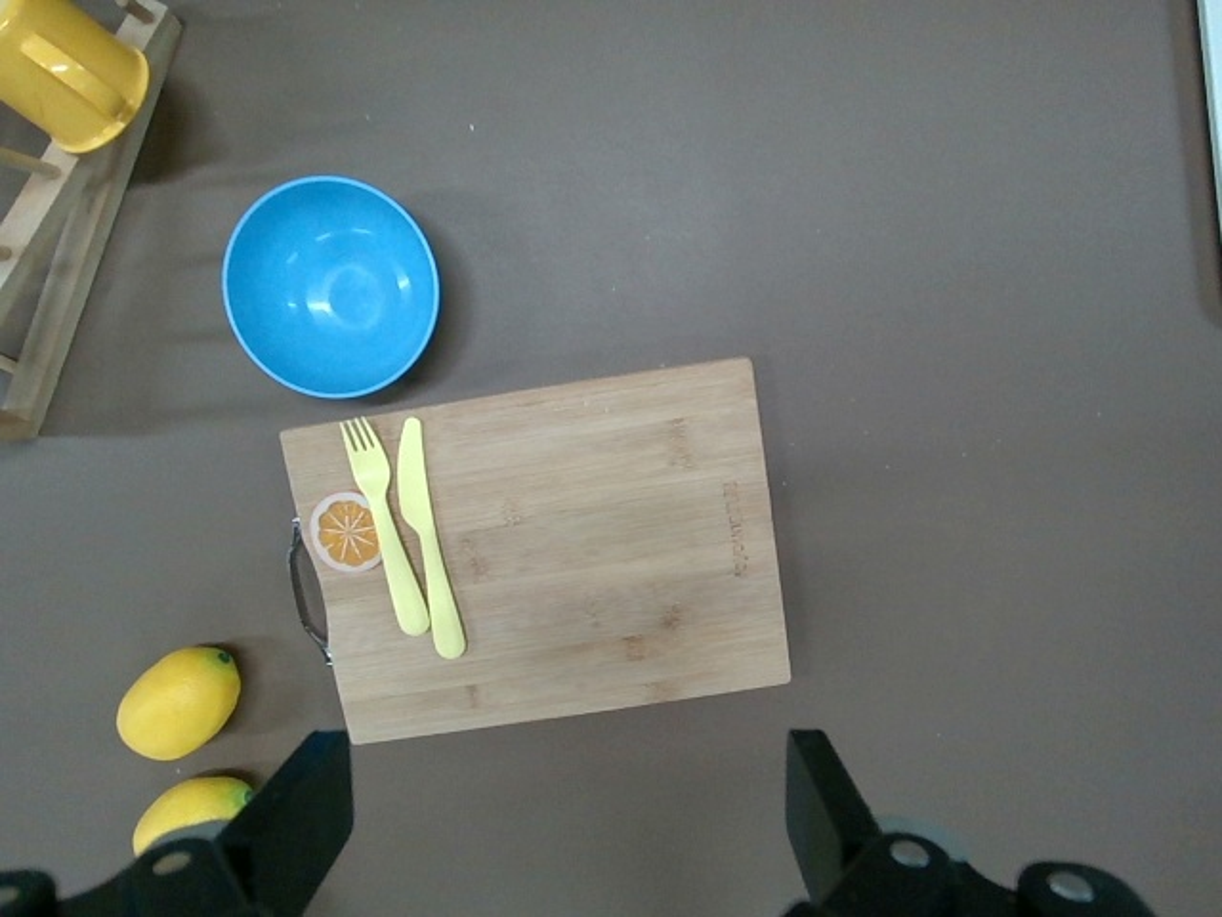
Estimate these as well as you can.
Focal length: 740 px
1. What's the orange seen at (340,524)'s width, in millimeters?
45 millimeters
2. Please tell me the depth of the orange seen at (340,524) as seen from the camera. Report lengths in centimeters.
51.4 centimeters
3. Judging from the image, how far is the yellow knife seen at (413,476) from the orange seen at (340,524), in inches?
2.4 inches
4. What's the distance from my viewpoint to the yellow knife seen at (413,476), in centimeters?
51.1 centimeters
